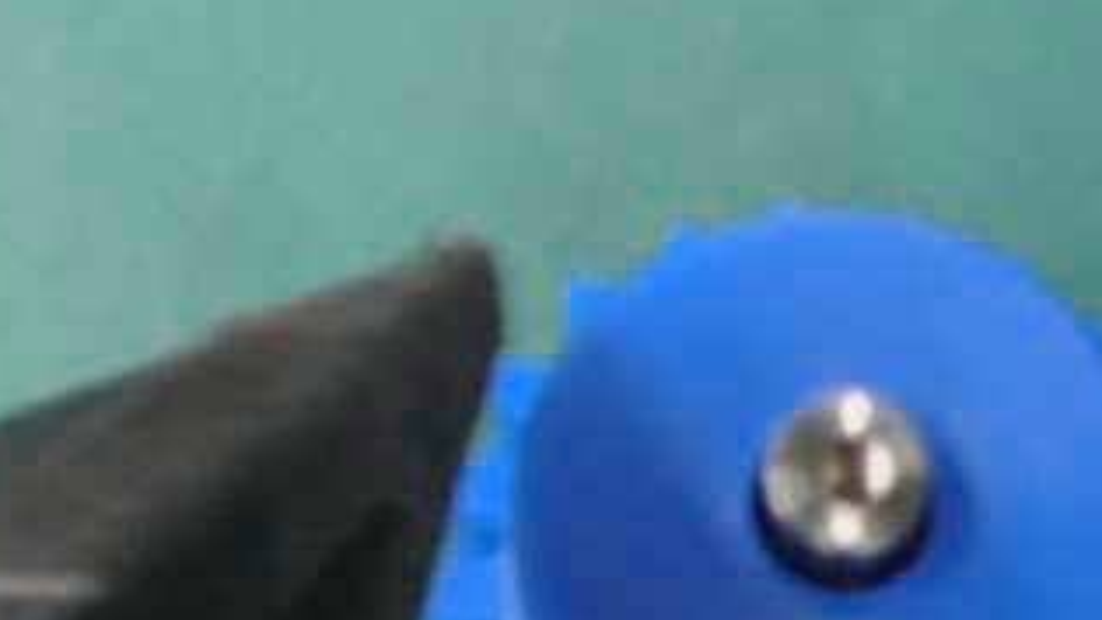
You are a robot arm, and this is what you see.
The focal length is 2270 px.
> width of the shaft?
0.5 inches
> What's the straight distance from the shaft at (844, 467) over to the small gear at (834, 572)?
0.3 inches
> Let me know the depth of the shaft.
6.4 inches
> Report the depth value at the small gear.
6.4 inches
